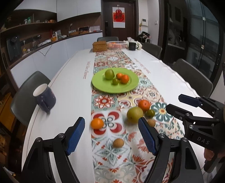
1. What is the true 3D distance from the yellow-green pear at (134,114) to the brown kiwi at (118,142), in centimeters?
approximately 8.5 cm
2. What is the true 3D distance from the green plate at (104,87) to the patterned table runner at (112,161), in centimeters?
approximately 27.8 cm
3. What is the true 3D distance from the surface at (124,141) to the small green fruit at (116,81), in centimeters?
approximately 24.6 cm
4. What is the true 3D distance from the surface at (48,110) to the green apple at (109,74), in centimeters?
approximately 30.6 cm
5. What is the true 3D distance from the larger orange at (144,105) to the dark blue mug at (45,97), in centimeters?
approximately 35.1 cm
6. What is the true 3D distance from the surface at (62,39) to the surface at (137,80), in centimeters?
approximately 191.8 cm
